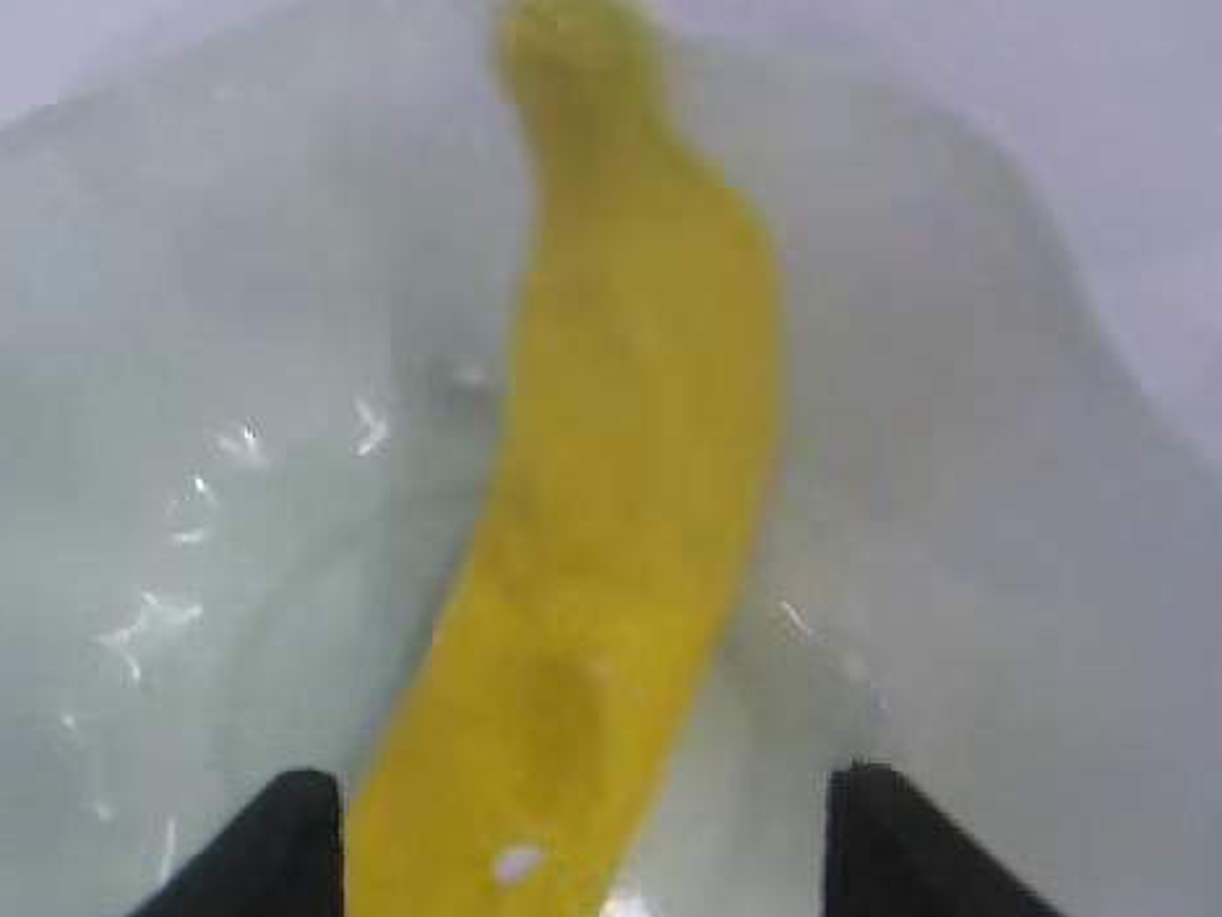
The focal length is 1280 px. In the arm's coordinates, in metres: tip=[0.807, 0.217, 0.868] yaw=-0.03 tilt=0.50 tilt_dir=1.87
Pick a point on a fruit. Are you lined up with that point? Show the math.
Fruit: pixel (597, 616)
Where the gripper would land: (654, 789)
Offset right in the image: about -0.006 m
Offset up in the image: about 0.025 m
Image right, in the arm's axes = (cos(yaw), sin(yaw)) = (cos(-0.03), sin(-0.03)) = (1.000, -0.030)
Image up, in the arm's axes = (-sin(yaw), cos(yaw)) = (0.030, 1.000)
Move = offset right * image right + offset up * image up = -0.006 * (1.000, -0.030) + 0.025 * (0.030, 1.000) = (-0.005, 0.025) m
Goal = tip + move = (0.807, 0.217) + (-0.005, 0.025) = (0.802, 0.242) m
Length of the move = sqrt((-0.005)^2 + 0.025^2) = 0.025 m
Lined up (within 0.02 m)? 0.025 >= 0.02, so no
